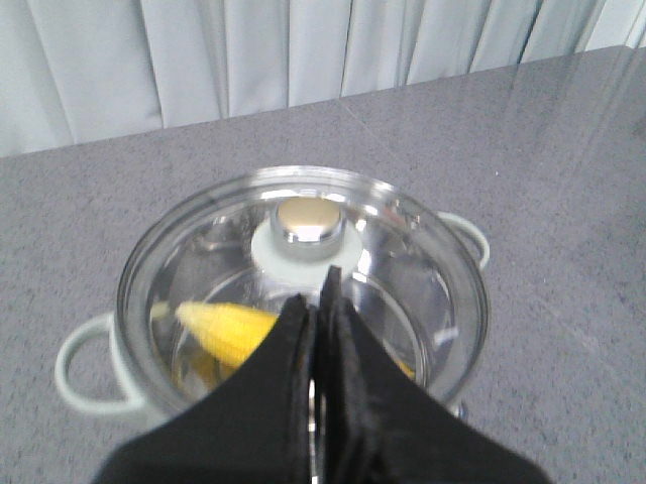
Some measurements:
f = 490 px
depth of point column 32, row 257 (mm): 508
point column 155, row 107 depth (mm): 680
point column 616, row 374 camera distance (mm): 447
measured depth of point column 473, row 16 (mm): 823
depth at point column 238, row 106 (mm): 739
